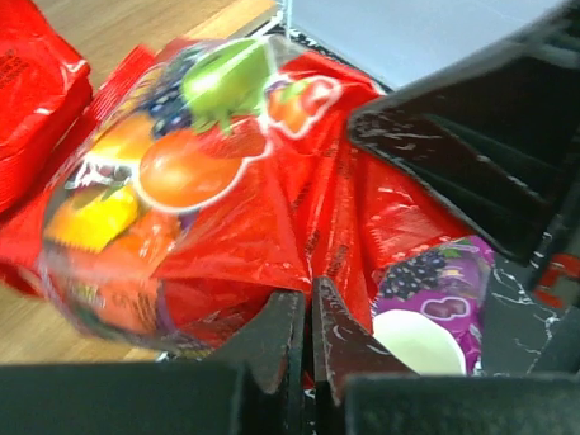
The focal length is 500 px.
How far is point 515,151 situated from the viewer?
13.5 centimetres

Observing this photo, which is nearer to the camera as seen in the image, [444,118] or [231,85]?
[444,118]

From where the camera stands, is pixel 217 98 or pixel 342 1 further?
pixel 342 1

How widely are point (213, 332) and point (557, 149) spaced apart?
103 millimetres

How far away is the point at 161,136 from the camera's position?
16.6cm

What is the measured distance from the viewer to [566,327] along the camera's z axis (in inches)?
18.78

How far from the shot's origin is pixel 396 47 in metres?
0.692

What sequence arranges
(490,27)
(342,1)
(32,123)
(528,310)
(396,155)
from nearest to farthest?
(396,155)
(32,123)
(528,310)
(490,27)
(342,1)

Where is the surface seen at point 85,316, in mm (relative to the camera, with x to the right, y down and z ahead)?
(-62, 30, 155)

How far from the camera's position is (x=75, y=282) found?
153 millimetres

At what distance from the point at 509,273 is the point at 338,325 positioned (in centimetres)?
46.8

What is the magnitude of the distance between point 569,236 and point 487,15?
1.775 ft

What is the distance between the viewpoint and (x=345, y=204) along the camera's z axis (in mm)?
159

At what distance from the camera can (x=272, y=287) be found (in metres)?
0.124

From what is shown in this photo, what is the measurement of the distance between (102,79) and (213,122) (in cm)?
14.8

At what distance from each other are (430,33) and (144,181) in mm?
583

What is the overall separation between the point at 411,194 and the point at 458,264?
0.963 feet

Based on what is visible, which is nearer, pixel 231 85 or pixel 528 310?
pixel 231 85

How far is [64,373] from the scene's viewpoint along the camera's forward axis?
0.034 meters

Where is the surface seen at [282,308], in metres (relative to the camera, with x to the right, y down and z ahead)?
(-0.002, 0.020, 0.109)

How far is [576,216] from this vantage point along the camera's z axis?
0.384 feet

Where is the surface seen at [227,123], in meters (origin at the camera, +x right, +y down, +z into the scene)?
(-0.020, -0.031, 0.165)

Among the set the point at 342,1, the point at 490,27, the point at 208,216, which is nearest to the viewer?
the point at 208,216
